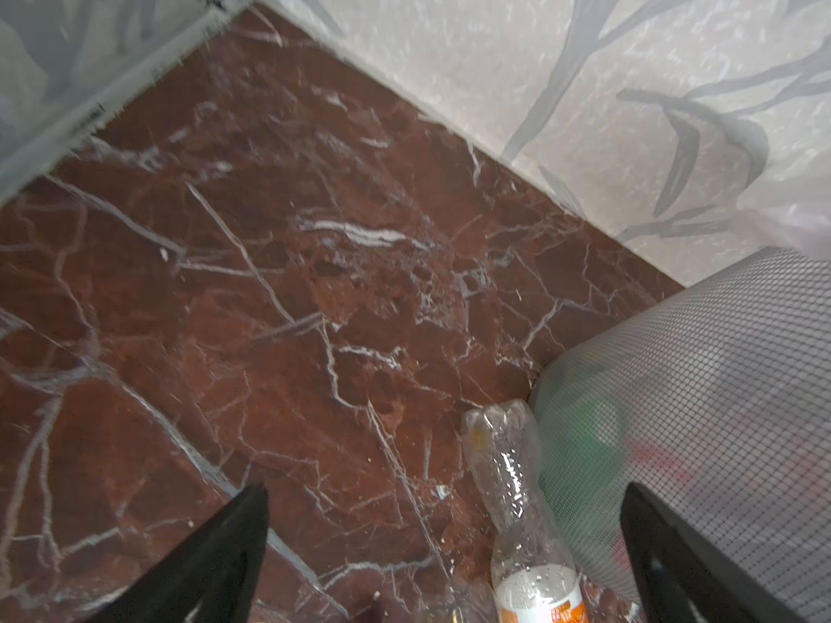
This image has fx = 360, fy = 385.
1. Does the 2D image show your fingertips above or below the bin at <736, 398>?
In the 2D image, the fingertips are below the bin at <736, 398>.
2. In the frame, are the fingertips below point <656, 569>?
No.
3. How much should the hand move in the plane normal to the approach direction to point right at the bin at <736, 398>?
Move 14.9 cm to the right and 3.3 cm down.
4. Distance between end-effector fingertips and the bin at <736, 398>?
Close to 17.1 cm.
